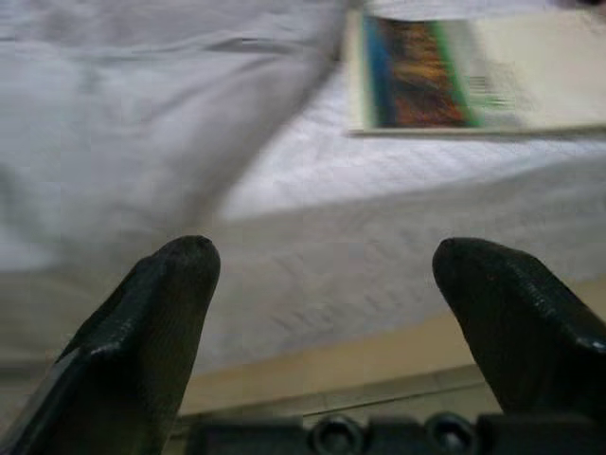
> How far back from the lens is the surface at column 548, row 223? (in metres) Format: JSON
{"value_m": 0.32}
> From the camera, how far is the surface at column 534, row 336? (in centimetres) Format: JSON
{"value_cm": 7}
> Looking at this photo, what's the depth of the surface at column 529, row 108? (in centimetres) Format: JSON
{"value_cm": 32}
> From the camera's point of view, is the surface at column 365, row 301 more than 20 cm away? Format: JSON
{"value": true}
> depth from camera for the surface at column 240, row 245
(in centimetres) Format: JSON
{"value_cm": 29}
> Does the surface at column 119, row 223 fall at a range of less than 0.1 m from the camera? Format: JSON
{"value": false}
